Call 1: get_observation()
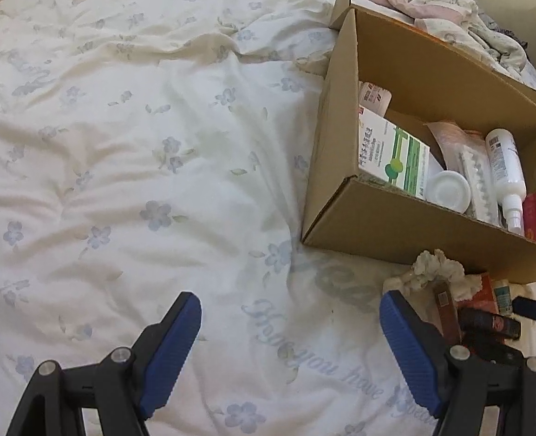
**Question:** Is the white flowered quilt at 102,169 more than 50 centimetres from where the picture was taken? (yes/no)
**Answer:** No.

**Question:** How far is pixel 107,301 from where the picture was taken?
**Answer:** 16.5 centimetres.

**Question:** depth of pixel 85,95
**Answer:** 23.8 centimetres.

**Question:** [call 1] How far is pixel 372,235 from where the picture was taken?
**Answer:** 16.6 centimetres.

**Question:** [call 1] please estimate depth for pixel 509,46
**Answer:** 37.3 centimetres.

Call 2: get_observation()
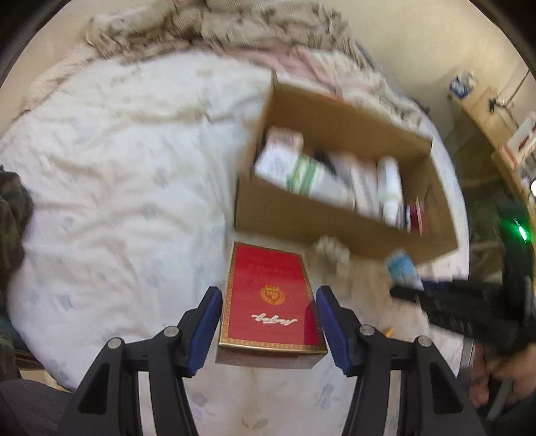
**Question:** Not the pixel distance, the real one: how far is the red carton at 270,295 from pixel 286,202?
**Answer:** 8.4 centimetres.

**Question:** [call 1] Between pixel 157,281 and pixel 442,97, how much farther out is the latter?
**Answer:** 6.5 centimetres.

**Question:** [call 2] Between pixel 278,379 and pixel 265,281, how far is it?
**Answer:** 12.2 centimetres.

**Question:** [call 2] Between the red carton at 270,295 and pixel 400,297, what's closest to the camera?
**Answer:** The red carton at 270,295.

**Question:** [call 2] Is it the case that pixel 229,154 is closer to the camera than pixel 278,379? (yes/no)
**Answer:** No.

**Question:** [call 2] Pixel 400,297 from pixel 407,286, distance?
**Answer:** 1.4 centimetres.

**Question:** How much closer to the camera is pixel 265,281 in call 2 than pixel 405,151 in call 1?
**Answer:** 7.2 centimetres.

